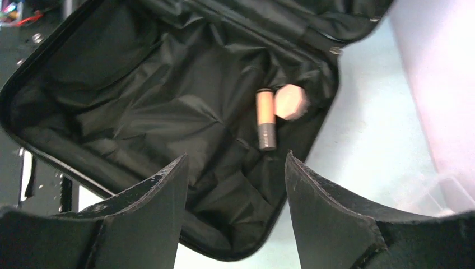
Quick one: depth of the pink octagonal compact located at [290, 101]? Give it in cm. Return JSON.
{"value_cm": 44.0}
How far is the dark cap located at [266, 119] from me, looking through this camera? Give it in cm. Return JSON.
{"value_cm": 44.5}
Would you mind estimating how wide the pink octagonal compact located at [290, 101] is? Give it in cm. Return JSON.
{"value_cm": 6.4}
